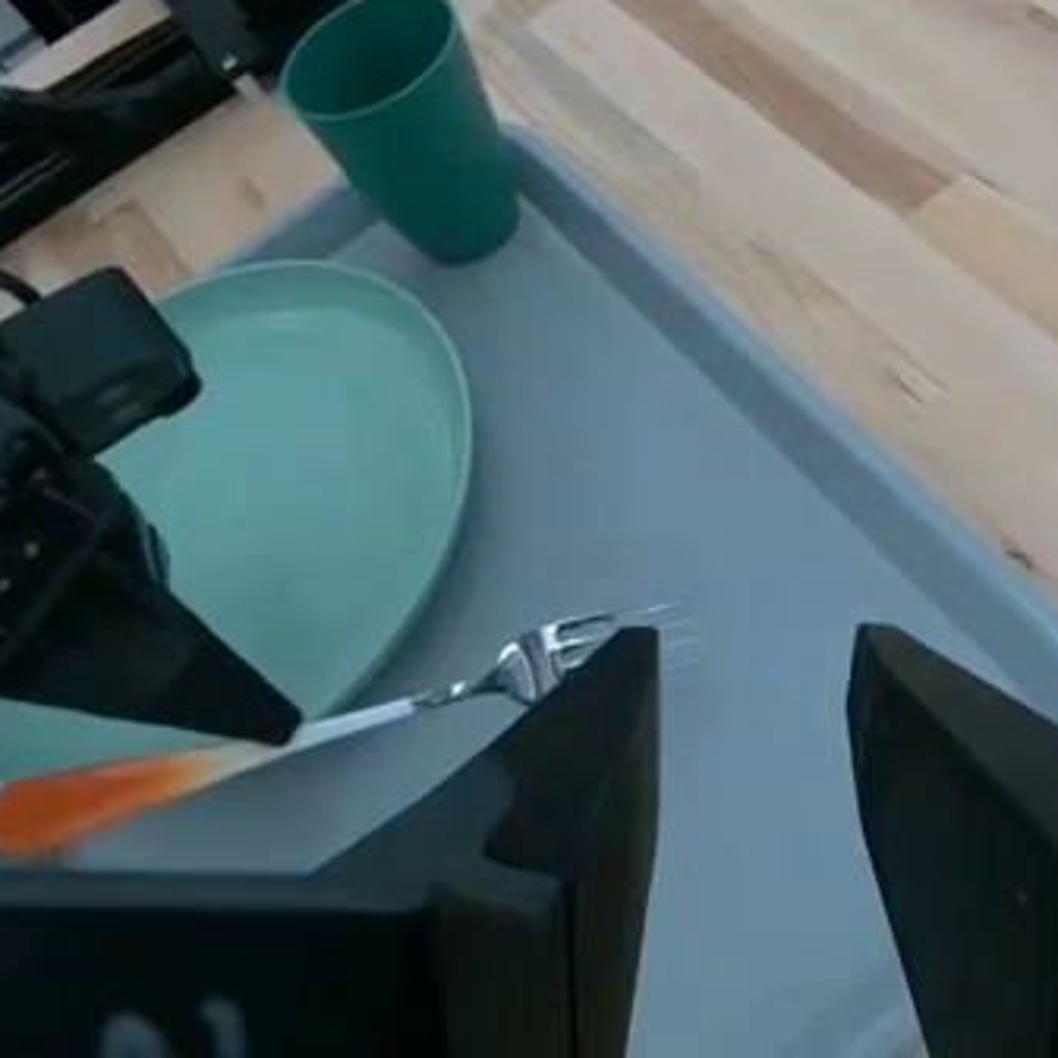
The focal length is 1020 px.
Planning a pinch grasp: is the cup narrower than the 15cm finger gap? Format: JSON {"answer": true}
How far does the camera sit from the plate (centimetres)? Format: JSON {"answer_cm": 44.7}
